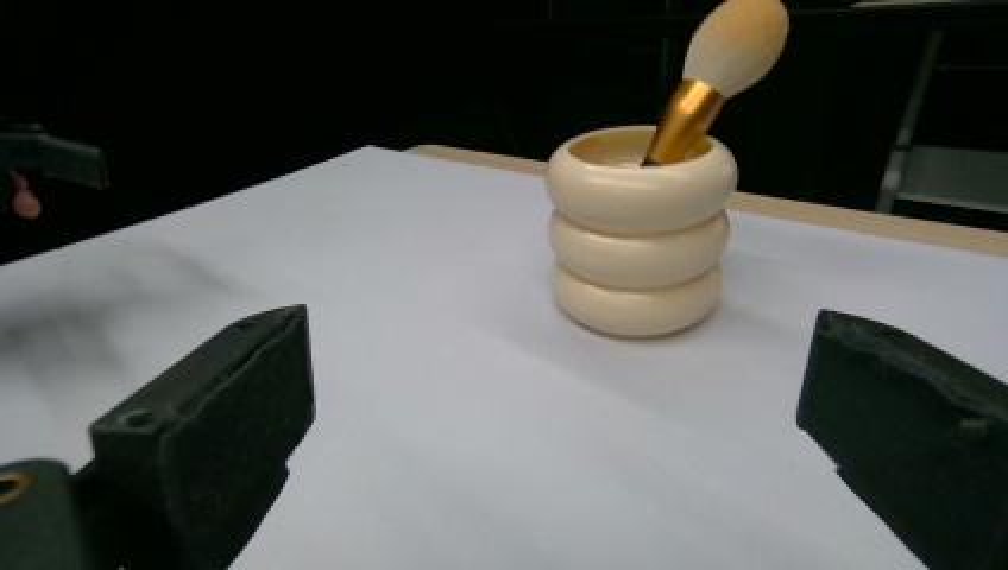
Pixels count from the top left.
Input: Of the two sideways gaps around the gold ferrule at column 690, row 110, is the gap to the left border the smaller one? Answer in JSON.
Output: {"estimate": "no"}
Input: Reading the image line by line, starting at the top like a page of text, which of the cup or the gold ferrule comes later? Answer in JSON.
Output: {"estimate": "the cup"}
